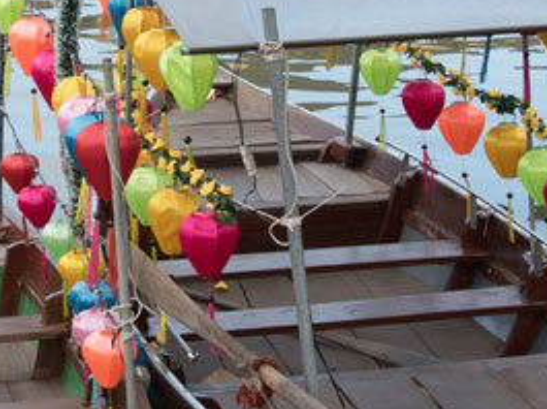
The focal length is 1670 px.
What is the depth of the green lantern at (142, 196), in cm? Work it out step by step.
Edges: (165, 170), (137, 222)
Real size ~ 23.9 cm
Size in the image = sqrt((165 - 137)**2 + (222 - 170)**2) = 59 px
Depth = focal length * real size / size in the image = 1670 * 23.9 / 59 = 676.5 cm
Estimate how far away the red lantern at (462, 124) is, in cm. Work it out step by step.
Edges: (462, 100), (462, 156)
Real size ~ 25.2 cm
Size in the image = 156 - 100 = 56 px
Depth = focal length * real size / size in the image = 1670 * 25.2 / 56 = 751.5 cm
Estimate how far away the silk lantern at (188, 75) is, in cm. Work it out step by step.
Edges: (181, 43), (181, 109)
Real size ~ 26.9 cm
Size in the image = 109 - 43 = 66 px
Depth = focal length * real size / size in the image = 1670 * 26.9 / 66 = 680.7 cm
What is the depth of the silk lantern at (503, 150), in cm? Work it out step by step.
Edges: (505, 122), (505, 179)
Real size ~ 24.9 cm
Size in the image = 179 - 122 = 57 px
Depth = focal length * real size / size in the image = 1670 * 24.9 / 57 = 729.5 cm
